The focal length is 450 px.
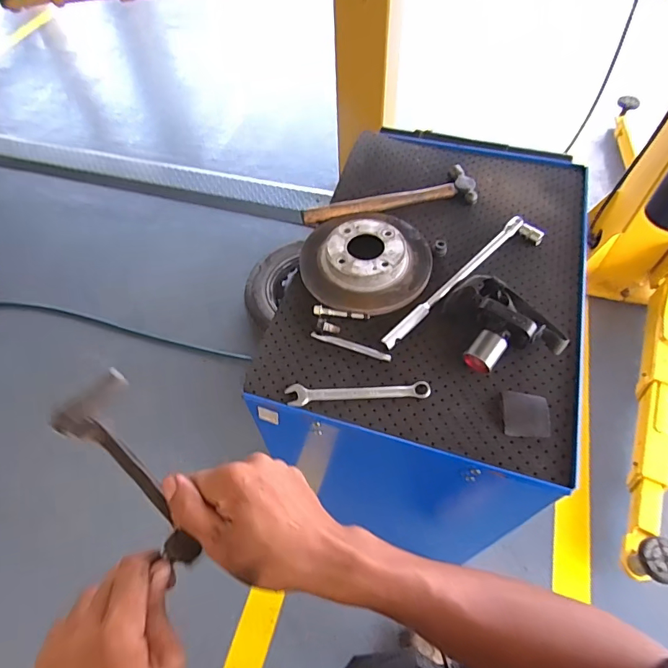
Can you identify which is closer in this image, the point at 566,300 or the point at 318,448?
the point at 566,300

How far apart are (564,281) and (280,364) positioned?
19.56 inches

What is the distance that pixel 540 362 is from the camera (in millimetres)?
681

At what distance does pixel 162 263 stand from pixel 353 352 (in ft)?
6.096

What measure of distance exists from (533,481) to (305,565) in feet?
1.284

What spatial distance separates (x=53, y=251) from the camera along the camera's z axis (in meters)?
2.197

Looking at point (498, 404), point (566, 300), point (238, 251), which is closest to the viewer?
point (498, 404)

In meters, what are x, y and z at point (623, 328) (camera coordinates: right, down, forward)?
(1.147, -0.021, 1.783)

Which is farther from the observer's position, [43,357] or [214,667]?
[43,357]

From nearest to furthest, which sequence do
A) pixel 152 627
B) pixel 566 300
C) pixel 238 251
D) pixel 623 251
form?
pixel 152 627
pixel 566 300
pixel 623 251
pixel 238 251

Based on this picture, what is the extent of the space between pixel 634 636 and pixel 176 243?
2.296m

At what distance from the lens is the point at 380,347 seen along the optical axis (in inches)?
27.60

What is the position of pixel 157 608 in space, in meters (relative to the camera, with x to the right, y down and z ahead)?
(-0.124, 0.193, 0.317)

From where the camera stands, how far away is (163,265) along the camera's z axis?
2.276 m

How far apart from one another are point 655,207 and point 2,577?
9.880 feet

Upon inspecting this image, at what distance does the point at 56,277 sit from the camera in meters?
2.205

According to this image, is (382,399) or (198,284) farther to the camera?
(198,284)

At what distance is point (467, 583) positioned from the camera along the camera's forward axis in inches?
13.02

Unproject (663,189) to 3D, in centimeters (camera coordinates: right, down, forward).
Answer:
(107.4, -47.0, 146.9)

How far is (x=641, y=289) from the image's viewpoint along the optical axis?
6.221 ft

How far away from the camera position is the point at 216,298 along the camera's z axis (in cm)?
212.9

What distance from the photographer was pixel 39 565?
6.875ft

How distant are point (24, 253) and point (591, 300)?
267.6cm
